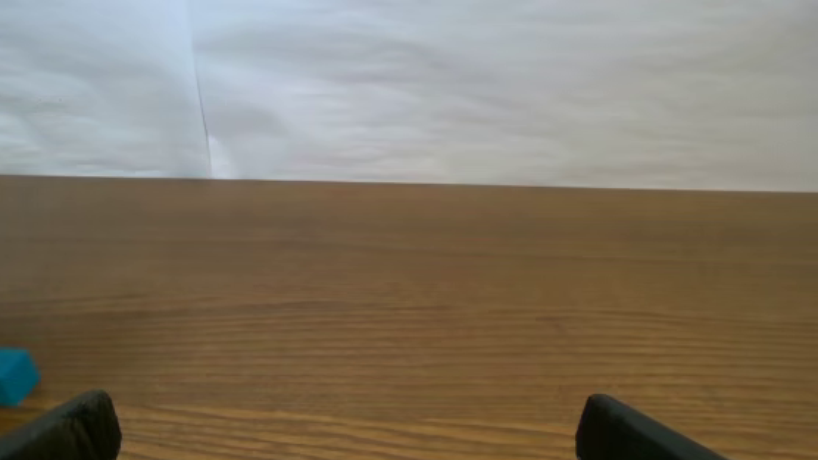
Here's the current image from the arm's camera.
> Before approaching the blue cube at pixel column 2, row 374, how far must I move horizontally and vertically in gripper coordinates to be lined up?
22.7 cm to the left and 13.4 cm down.
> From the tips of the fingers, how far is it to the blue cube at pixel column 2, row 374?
31.0 cm.
